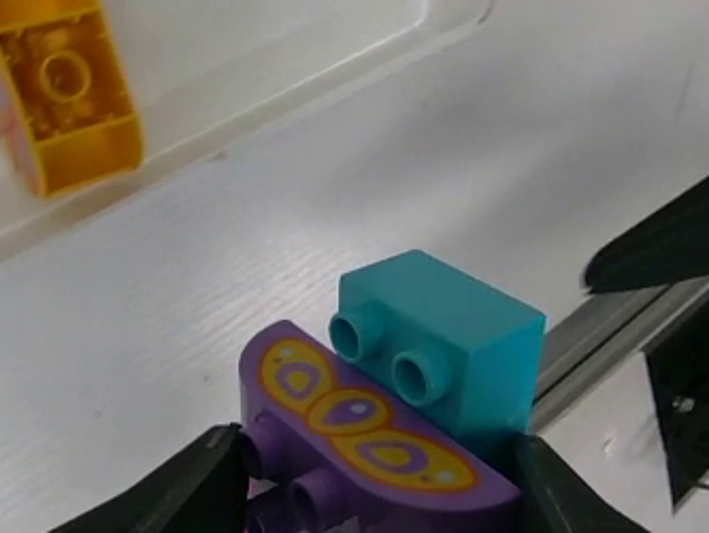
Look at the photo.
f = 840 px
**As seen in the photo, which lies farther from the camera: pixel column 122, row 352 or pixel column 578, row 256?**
pixel column 578, row 256

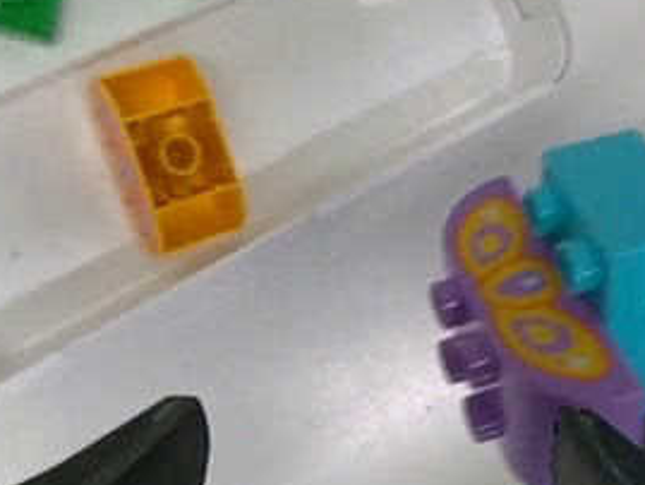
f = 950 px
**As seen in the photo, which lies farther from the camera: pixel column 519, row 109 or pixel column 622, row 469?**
pixel column 519, row 109

